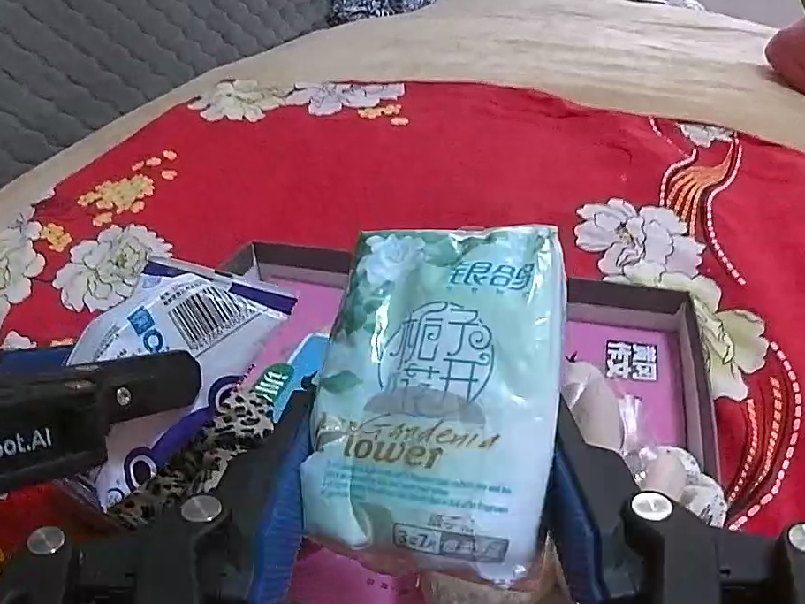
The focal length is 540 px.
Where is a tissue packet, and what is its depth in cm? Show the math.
Position in the image: (441, 372)
Endpoints: (319, 380), (557, 410)
Apparent size = √((557 − 319)² + (410 − 380)²) = 240 px
Real size ≈ 4.9 cm
Distance = focal length × real size ÷ apparent size = 540 × 4.9 ÷ 240 = 11.0 cm
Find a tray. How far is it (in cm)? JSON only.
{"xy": [637, 332], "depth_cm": 31.9}
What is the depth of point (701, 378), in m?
0.25
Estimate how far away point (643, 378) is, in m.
0.29
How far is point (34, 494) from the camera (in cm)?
21.2
